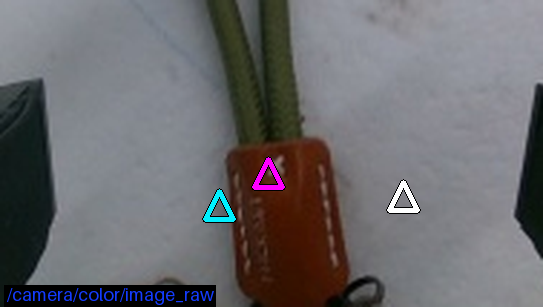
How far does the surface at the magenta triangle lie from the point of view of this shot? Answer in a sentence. The distance between the lens and the surface at the magenta triangle is 13.1cm.
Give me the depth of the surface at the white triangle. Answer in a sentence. The surface at the white triangle lies at roughly 14.4cm from the camera.
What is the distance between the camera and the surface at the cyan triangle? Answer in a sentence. The surface at the cyan triangle lies at roughly 14.5cm from the camera.
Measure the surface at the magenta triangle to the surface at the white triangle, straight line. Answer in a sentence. The direct distance between the surface at the magenta triangle and the surface at the white triangle works out to 3.3cm.
